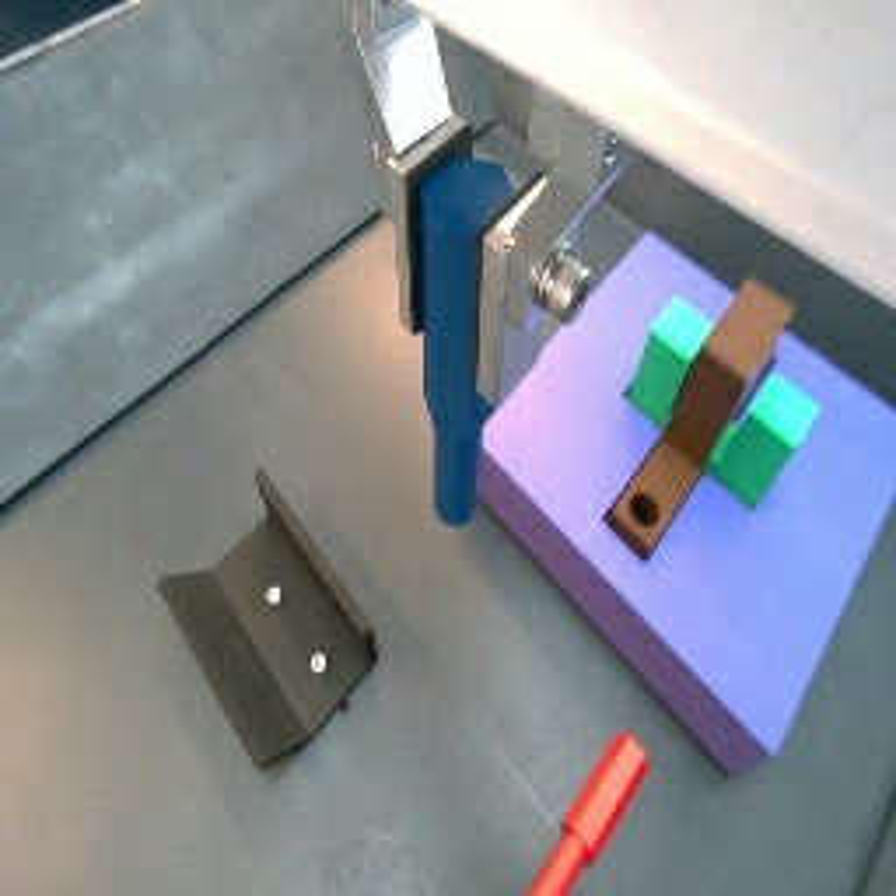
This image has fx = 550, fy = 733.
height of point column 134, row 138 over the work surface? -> Approximately 4.0 inches.
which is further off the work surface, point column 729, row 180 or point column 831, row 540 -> Point column 729, row 180.
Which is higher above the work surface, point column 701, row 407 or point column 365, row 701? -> Point column 701, row 407.
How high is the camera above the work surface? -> Approximately 14.5 inches.
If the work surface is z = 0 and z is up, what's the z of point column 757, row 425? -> Approximately 4.0 inches.
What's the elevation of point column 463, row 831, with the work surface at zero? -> Approximately 0.0 inches.
